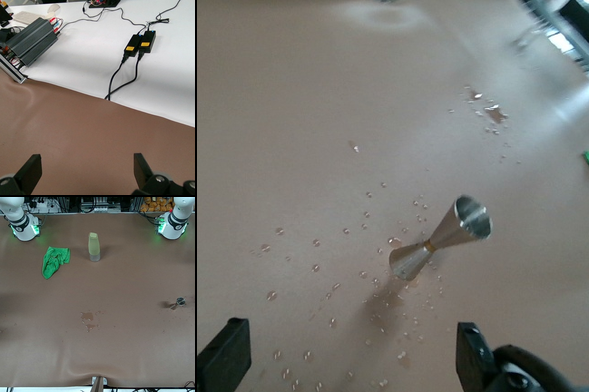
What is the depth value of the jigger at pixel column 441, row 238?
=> 33.9 centimetres
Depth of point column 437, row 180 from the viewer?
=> 54.5 centimetres
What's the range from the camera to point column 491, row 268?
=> 50.5 centimetres
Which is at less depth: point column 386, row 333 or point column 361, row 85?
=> Point column 386, row 333
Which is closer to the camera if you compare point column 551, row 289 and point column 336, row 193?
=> Point column 336, row 193
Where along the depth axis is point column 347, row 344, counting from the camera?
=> 32.2 centimetres
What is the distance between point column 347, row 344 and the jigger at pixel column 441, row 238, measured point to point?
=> 13.3 centimetres
